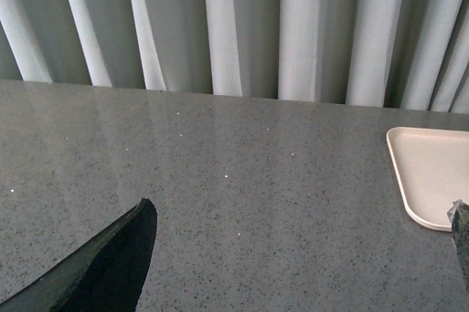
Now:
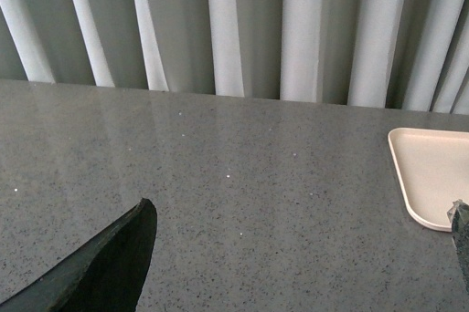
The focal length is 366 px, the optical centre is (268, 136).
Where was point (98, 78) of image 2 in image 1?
[95, 78]
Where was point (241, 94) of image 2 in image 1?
[239, 93]
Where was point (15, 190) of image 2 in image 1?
[12, 190]
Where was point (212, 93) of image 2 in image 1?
[210, 92]
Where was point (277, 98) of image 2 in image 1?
[275, 97]
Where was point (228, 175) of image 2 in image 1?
[225, 175]
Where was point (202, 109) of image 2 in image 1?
[200, 109]
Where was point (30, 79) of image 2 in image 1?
[26, 79]
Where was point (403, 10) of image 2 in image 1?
[401, 9]
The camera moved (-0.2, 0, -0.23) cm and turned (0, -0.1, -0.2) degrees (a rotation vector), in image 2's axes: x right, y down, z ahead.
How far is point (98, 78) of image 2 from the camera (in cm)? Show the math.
Same point in image 1: (95, 78)
Lens distortion: small
Corrected for the turn = (95, 78) rotated by (0, 0.1, 0.2) degrees = (96, 77)
Parallax in x = 96 - 98 = -2 px, too small to triangulate
Depth ≈ 73.2 cm
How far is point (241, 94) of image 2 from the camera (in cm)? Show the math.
Same point in image 1: (239, 93)
Lens distortion: small
Corrected for the turn = (239, 93) rotated by (0, 0.1, 0.2) degrees = (240, 93)
Parallax in x = 240 - 241 = -1 px, too small to triangulate
Depth ≈ 71.2 cm
